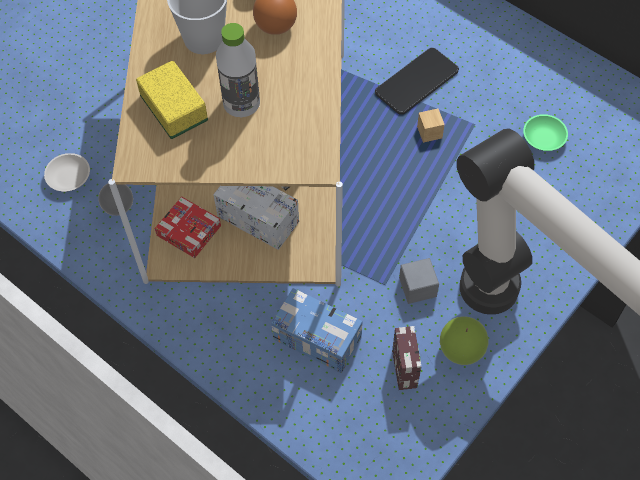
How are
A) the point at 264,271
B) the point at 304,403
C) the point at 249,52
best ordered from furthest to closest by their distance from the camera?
the point at 264,271
the point at 304,403
the point at 249,52

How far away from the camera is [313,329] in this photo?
1.59 meters

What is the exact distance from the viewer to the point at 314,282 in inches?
67.02

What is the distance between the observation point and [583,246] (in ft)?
4.60

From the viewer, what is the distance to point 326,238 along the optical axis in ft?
5.71

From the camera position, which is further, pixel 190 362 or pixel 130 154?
pixel 190 362

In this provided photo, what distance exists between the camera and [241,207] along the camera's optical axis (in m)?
1.69

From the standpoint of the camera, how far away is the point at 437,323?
1.67 meters

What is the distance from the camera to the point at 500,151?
1419mm

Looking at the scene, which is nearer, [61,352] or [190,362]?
[61,352]

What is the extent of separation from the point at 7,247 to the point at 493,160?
1.70 m

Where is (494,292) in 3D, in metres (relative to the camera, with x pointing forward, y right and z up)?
(1.647, 0.279, -0.084)

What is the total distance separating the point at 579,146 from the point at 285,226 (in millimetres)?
554

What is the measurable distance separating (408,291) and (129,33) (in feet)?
2.52

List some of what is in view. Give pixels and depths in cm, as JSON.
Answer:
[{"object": "cup", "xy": [200, 29], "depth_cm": 149.4}, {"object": "box", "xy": [406, 358], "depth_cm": 154.2}]

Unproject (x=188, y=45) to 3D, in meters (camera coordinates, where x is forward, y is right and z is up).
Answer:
(1.547, -0.197, 0.292)

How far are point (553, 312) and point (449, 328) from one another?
0.20 m

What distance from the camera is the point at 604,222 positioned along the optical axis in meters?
1.76
